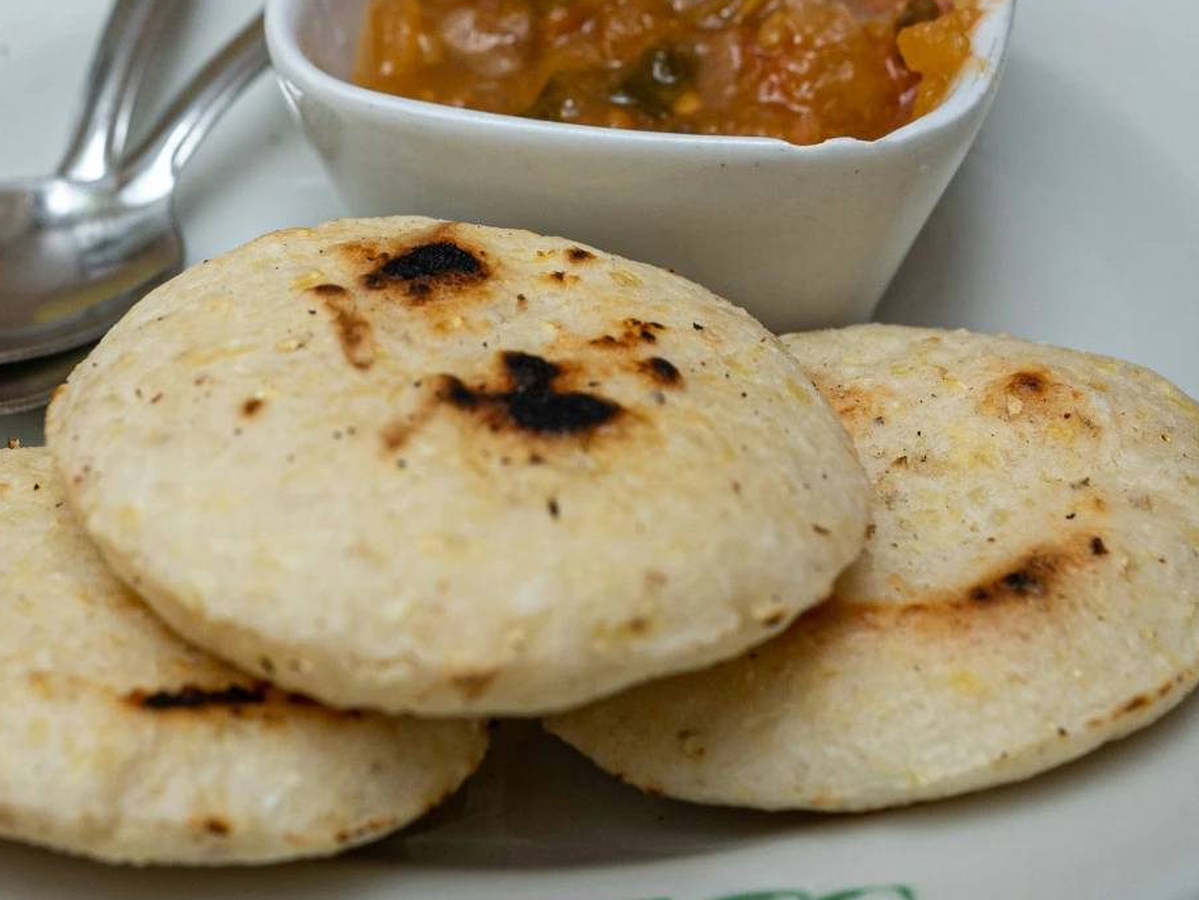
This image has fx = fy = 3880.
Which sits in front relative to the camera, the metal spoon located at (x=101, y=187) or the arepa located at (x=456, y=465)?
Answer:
The arepa is closest.
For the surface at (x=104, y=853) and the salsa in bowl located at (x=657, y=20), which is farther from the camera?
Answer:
The salsa in bowl located at (x=657, y=20) lies farther out.
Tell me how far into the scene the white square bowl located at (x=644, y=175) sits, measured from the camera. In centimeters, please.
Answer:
I'd say 41.9 centimeters.
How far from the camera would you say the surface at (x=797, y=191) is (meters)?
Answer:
0.420 meters, roughly.
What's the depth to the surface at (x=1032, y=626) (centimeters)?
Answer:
Close to 36.6 centimeters.
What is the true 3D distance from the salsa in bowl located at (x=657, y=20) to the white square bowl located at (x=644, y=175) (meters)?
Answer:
They're about 0.036 meters apart.
